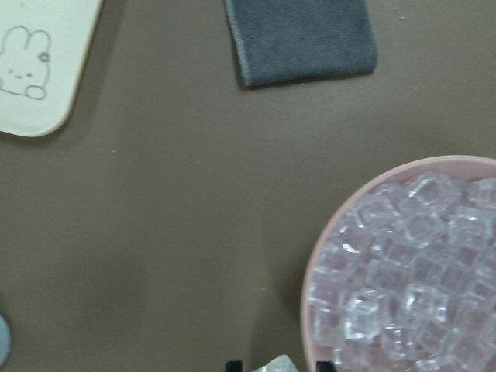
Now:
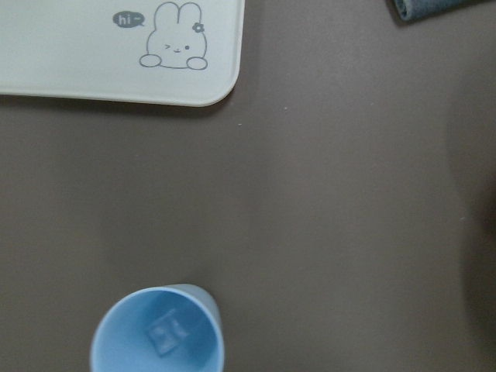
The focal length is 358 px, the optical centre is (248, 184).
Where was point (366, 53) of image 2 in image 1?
[205, 111]
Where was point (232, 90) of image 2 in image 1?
[64, 125]
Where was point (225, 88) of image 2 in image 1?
[54, 123]
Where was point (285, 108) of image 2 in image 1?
[114, 151]
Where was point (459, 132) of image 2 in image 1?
[278, 203]
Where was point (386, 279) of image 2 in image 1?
[175, 335]
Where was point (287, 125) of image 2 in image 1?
[112, 168]
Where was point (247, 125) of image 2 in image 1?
[73, 162]
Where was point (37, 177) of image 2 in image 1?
out of view
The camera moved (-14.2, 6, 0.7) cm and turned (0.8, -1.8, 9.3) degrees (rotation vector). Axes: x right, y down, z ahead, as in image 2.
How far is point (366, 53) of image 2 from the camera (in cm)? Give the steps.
Match in image 1: (205, 111)
Lens distortion: small
With the camera's turn undone = (205, 111) rotated by (-0.8, 1.8, -9.3) degrees = (206, 123)
Disparity in x = 206 − 366 = -160 px
Pixels from centre = 206 − 248 = -42 px
Depth = (focal length × move right − pixels from centre × move ahead) / disparity = (358 × (-14.2) − (-42) × 0.7) / (-160) = (-5083.6 − (-29.4)) / (-160) = -5054.2 / (-160) = 31.6 cm
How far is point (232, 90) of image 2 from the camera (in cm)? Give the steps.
Match in image 1: (64, 125)
Lens distortion: small
With the camera's turn undone = (64, 125) rotated by (-0.8, 1.8, -9.3) degrees = (72, 160)
Disparity in x = 72 − 232 = -160 px
Pixels from centre = 72 − 248 = -176 px
Depth = (focal length × move right − pixels from centre × move ahead) / disparity = (358 × (-14.2) − (-176) × 0.7) / (-160) = (-5083.6 − (-123.2)) / (-160) = -4960.4 / (-160) = 31.0 cm
